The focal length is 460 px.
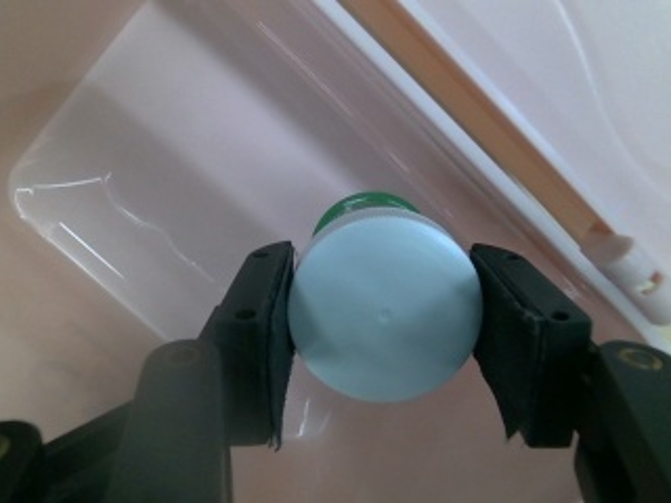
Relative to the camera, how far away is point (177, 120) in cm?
21.3

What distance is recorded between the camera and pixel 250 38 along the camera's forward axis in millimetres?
204

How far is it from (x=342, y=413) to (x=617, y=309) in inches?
6.88

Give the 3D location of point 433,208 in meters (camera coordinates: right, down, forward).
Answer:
(0.047, -0.021, 0.218)

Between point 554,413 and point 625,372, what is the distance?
16 millimetres

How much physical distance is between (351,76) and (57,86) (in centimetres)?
13.2

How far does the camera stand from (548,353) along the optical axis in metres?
0.07

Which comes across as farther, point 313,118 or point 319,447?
point 319,447

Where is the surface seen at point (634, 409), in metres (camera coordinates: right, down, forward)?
(0.037, 0.020, 0.056)

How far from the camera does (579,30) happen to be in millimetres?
120

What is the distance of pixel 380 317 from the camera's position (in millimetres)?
89

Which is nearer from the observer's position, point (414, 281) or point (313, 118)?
point (414, 281)

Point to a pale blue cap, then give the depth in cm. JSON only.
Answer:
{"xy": [384, 307], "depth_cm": 8.8}

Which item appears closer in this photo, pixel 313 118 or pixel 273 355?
pixel 273 355

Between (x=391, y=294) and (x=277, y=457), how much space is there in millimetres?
200

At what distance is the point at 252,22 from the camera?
202 millimetres

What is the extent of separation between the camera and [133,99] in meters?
0.21

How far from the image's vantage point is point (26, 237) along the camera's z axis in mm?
219
